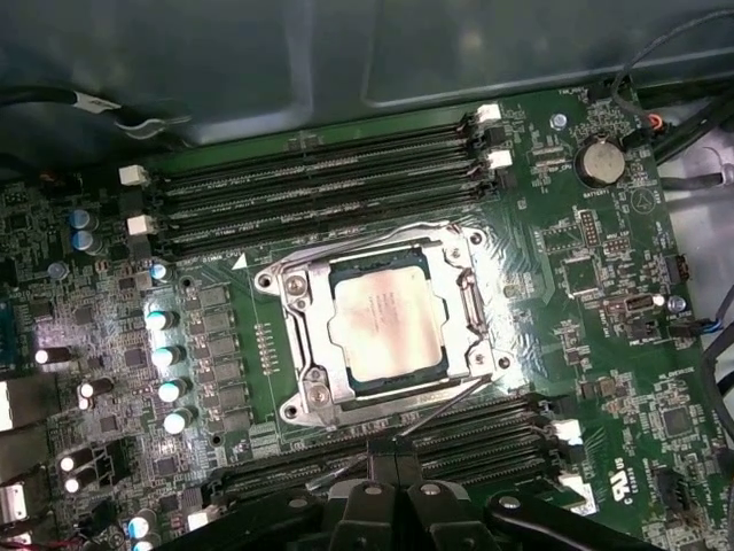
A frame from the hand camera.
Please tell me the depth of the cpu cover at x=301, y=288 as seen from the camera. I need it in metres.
About 0.188m.

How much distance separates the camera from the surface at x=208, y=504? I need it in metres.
About 0.169m.

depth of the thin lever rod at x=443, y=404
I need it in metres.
About 0.194m.

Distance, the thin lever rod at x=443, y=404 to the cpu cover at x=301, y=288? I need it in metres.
About 0.078m.

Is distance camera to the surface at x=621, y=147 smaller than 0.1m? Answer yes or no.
No.

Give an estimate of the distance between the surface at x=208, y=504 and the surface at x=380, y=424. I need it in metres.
About 0.073m.

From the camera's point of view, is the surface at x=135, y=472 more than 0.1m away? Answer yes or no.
Yes.

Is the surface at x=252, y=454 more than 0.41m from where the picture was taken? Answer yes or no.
No.

